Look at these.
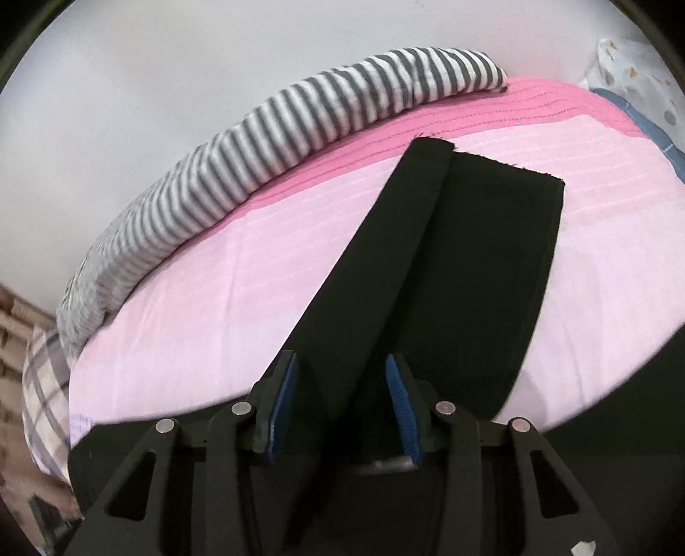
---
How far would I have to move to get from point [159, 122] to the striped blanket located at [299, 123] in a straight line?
roughly 252 millimeters
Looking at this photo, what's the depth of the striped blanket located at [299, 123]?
roughly 223 millimeters
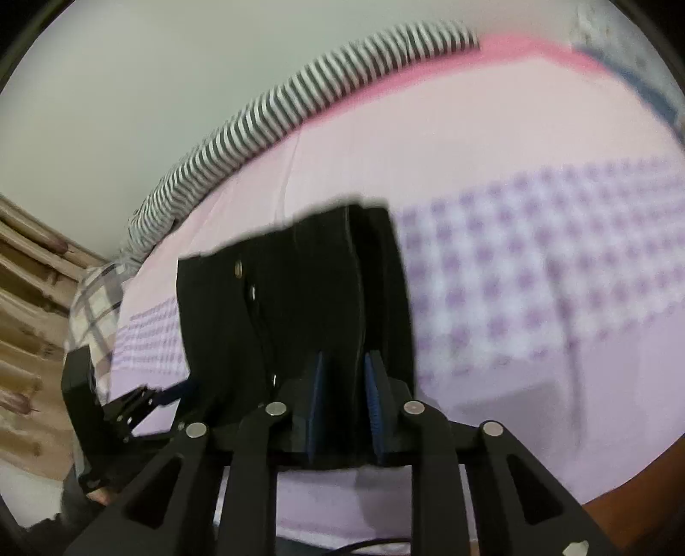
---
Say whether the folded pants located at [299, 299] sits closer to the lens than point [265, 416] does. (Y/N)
N
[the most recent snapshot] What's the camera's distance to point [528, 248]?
roughly 140 millimeters
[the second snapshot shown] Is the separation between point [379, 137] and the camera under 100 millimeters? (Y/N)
N
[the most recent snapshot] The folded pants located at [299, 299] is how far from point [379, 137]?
roughly 212 millimeters
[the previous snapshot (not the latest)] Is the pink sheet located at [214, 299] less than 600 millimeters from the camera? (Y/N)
Y
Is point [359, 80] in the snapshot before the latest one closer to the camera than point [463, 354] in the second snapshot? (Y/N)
N
